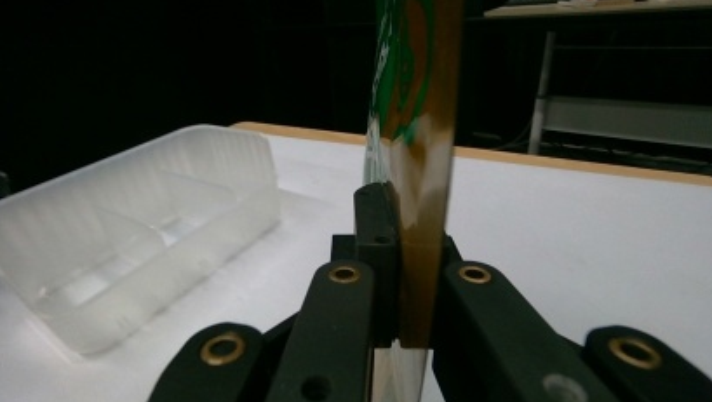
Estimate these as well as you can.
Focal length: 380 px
measured depth of point (42,329) = 307 millimeters.
point (126,357) depth from viewpoint = 272 millimeters.
deeper object, point (429,263) vs point (566,129) = Point (566,129).
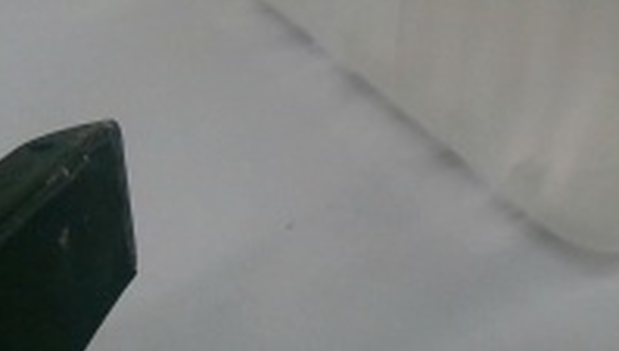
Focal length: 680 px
measured depth of point (524,243) = 181 millimeters.
point (614,333) depth from viewpoint = 162 millimeters.
deeper object, point (440,315) vs point (278,54) = Point (278,54).
